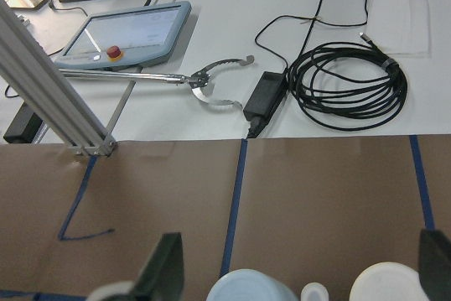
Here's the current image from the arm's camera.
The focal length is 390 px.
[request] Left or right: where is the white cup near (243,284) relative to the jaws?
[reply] left
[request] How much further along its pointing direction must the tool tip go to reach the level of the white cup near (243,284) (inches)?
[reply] 5
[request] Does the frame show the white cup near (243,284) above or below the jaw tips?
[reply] below
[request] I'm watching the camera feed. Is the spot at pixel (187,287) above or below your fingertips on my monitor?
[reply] below
